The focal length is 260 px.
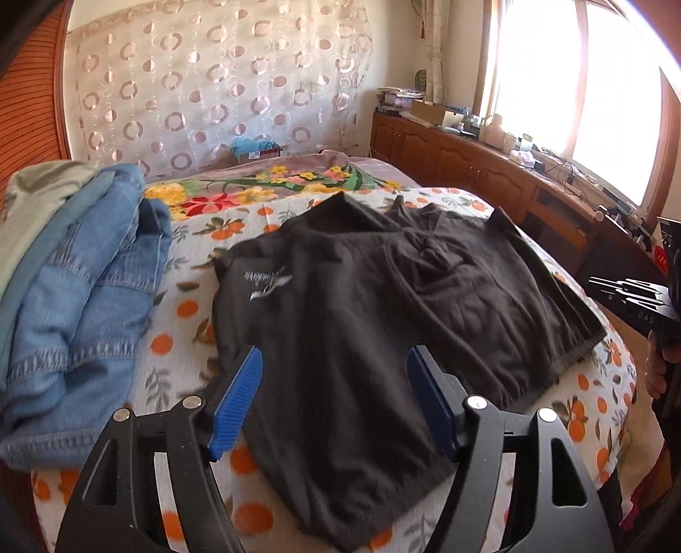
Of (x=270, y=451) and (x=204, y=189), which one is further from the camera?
(x=204, y=189)

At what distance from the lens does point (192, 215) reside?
80.5 centimetres

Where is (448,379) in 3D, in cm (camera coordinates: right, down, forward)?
(4.1, 3.4, 8.3)

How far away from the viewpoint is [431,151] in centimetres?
151.6

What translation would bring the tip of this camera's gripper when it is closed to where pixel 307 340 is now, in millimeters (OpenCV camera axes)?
(-19, 4, 49)

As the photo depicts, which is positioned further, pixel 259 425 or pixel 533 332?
pixel 533 332

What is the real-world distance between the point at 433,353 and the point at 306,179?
104.5 centimetres

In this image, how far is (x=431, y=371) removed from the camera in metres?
0.087

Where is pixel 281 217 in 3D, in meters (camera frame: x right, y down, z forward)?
(-0.064, -0.083, 0.311)

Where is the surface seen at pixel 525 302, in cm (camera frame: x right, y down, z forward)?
(19.5, 1.8, 21.6)

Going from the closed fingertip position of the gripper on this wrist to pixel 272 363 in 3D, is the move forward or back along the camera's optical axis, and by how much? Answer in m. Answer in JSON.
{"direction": "forward", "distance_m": 0.034}

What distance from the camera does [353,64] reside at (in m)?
1.493

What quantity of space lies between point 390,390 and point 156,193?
115.1cm

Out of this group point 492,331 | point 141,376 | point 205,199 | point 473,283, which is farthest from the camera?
point 205,199

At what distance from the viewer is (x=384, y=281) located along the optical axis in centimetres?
21.9

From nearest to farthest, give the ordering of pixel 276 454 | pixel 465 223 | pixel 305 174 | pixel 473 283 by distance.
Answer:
pixel 276 454 < pixel 473 283 < pixel 465 223 < pixel 305 174

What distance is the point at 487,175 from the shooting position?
1208 millimetres

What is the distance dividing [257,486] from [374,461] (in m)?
0.068

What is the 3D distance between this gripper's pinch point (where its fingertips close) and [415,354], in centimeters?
4.5

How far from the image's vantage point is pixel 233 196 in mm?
918

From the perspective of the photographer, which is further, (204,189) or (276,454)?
(204,189)

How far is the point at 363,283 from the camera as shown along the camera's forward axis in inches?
8.52

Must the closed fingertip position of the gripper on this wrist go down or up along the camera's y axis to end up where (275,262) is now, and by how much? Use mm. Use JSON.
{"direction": "up", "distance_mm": 55}

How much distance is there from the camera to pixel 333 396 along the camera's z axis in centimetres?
15.0

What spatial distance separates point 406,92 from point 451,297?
2080mm

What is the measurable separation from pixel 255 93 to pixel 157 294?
1856 millimetres

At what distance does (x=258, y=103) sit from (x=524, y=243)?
1.892 metres
